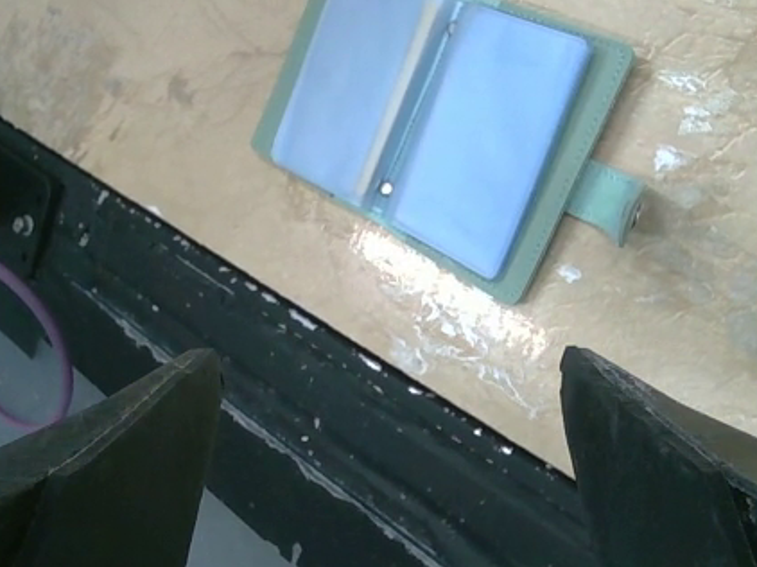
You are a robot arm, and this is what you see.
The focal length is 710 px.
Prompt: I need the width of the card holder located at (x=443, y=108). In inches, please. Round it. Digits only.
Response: 4

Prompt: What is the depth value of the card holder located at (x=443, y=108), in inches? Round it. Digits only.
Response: 11

